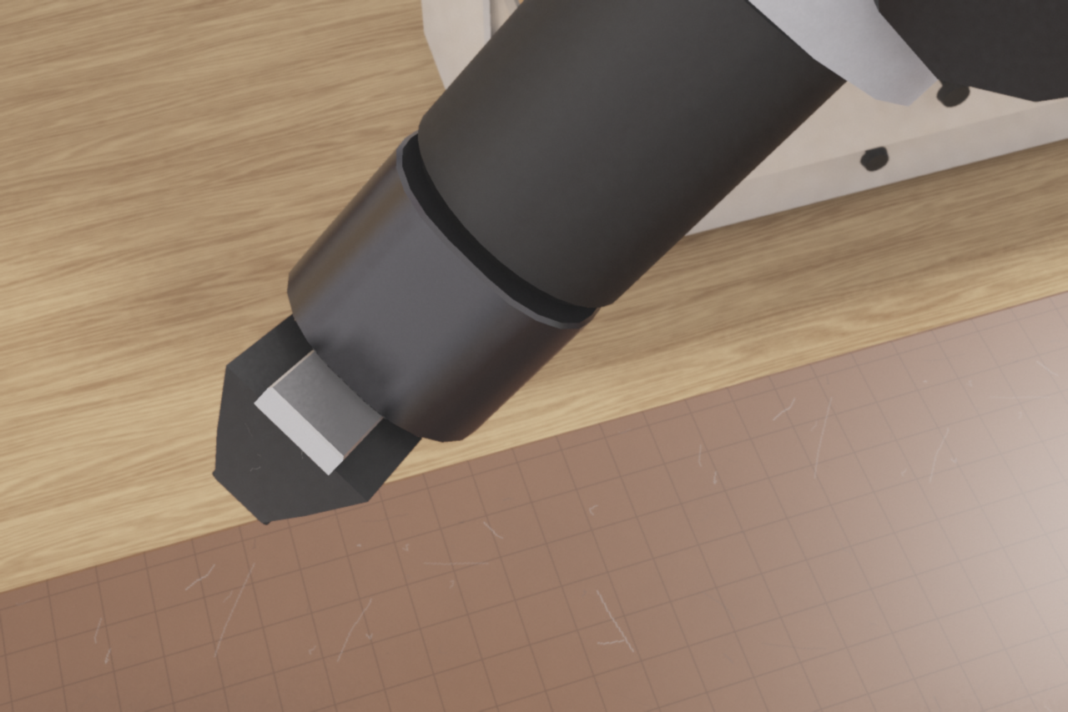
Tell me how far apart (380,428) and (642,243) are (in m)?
0.071

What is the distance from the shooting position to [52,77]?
1549mm

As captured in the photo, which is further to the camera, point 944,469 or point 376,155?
point 376,155

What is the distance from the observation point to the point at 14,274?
4.629ft

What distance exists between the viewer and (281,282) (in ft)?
4.614

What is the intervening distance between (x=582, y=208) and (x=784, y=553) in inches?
10.34

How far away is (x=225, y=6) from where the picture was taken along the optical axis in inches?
63.23

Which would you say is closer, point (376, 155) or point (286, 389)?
point (286, 389)

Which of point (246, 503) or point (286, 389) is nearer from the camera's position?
point (286, 389)

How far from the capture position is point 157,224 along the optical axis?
4.737ft

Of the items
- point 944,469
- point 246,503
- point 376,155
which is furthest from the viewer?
point 376,155

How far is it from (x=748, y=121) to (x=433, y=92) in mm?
1304

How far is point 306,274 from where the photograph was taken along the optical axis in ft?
0.990

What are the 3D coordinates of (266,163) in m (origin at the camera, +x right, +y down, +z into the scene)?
(-0.275, -0.198, 1.486)

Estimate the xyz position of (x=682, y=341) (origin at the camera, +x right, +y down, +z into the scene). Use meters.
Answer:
(0.141, -0.014, 1.371)

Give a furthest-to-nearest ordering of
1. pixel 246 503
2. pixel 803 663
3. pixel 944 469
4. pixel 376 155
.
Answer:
1. pixel 376 155
2. pixel 944 469
3. pixel 803 663
4. pixel 246 503

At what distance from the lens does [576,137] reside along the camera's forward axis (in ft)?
0.879

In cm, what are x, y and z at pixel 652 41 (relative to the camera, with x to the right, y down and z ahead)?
(2.1, -5.6, 25.7)

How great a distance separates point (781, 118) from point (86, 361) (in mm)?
1186

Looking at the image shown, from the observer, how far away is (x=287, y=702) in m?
0.477

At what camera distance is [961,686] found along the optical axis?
1.574 ft

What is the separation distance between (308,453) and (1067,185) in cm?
133.8

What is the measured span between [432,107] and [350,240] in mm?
33
